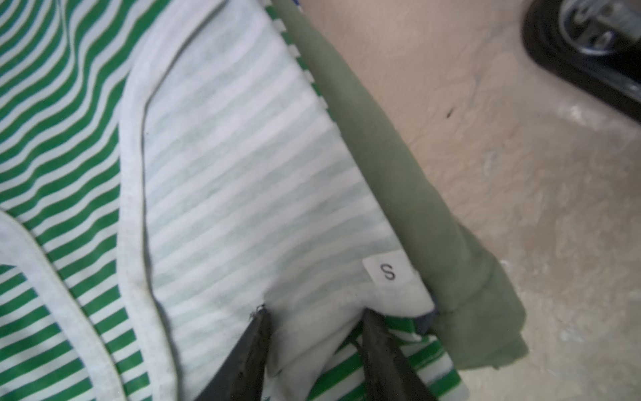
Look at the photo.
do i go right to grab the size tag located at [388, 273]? Yes.
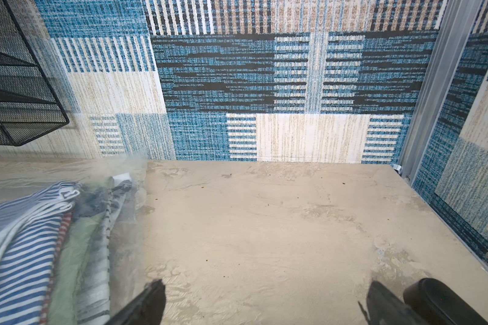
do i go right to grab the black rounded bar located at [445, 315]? Yes.
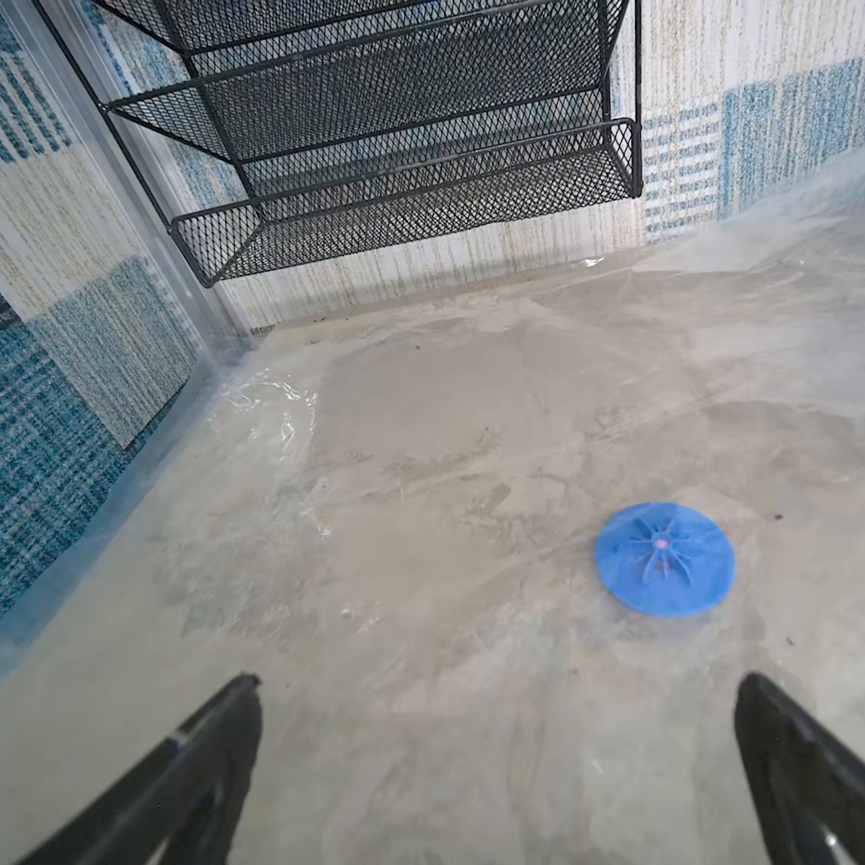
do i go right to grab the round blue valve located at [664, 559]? Yes.
